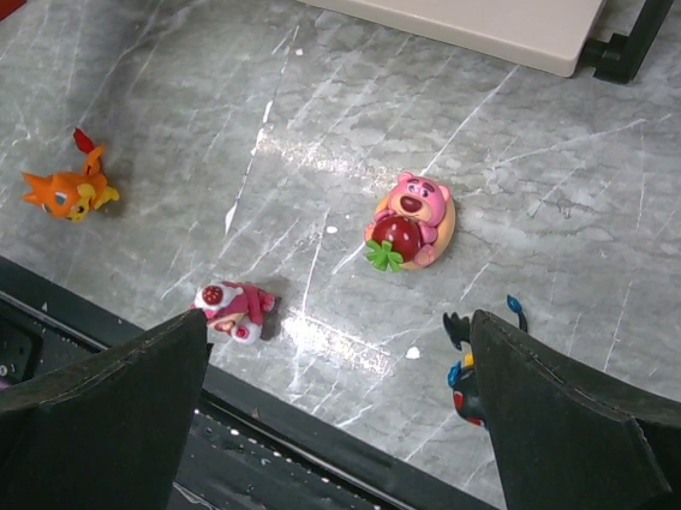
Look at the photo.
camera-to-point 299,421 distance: 351 millimetres
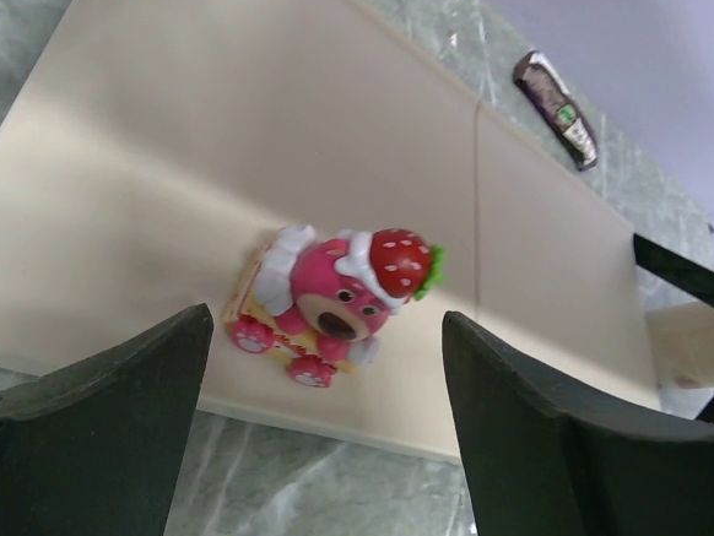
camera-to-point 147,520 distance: 105 millimetres
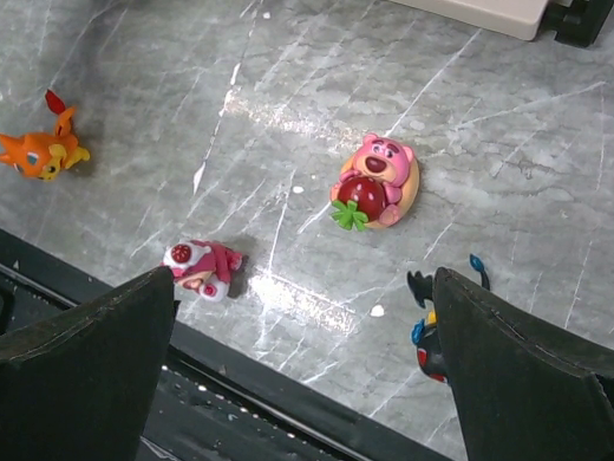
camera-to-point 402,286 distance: 323 millimetres
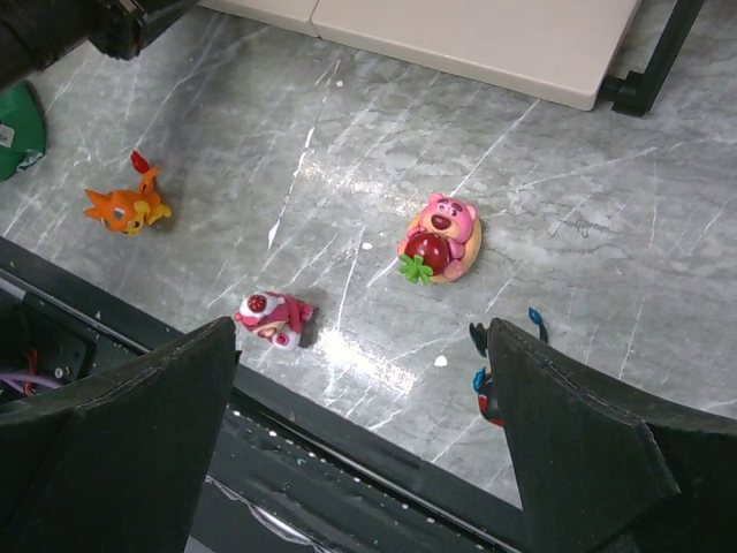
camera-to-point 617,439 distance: 68 millimetres
